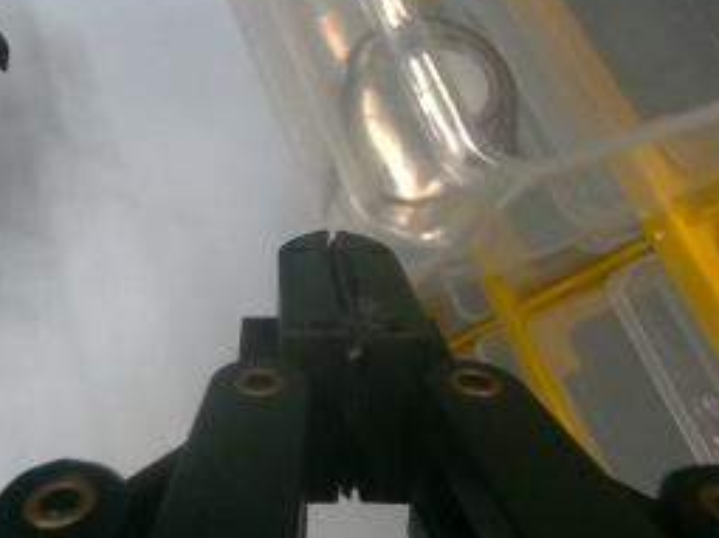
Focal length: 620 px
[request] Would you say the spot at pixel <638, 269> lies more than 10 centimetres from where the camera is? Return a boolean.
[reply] true
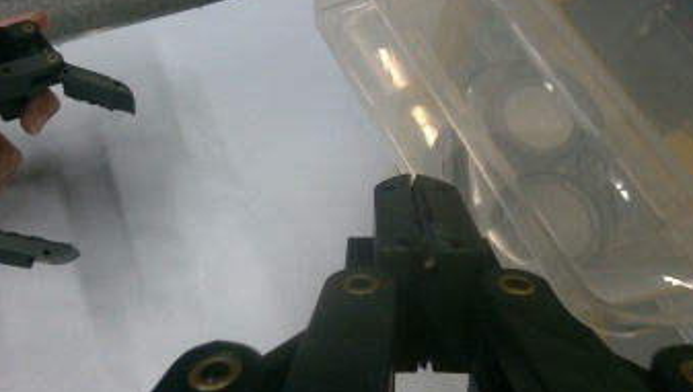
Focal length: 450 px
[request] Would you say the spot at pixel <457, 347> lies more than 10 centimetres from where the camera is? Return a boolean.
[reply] false
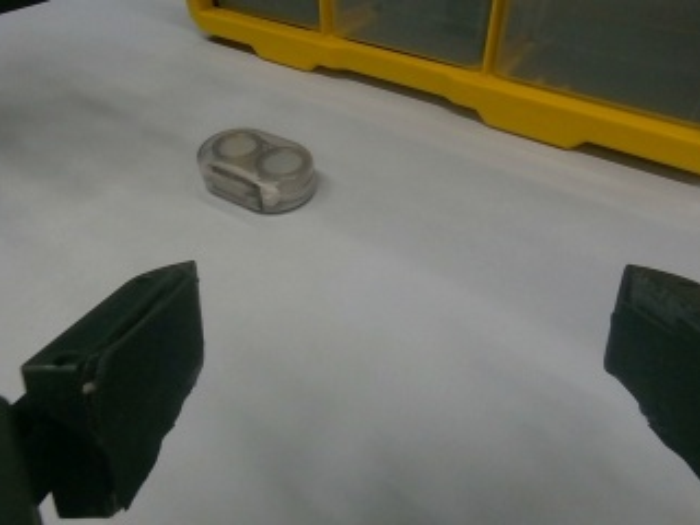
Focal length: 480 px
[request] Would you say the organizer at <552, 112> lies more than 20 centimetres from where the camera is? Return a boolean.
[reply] true
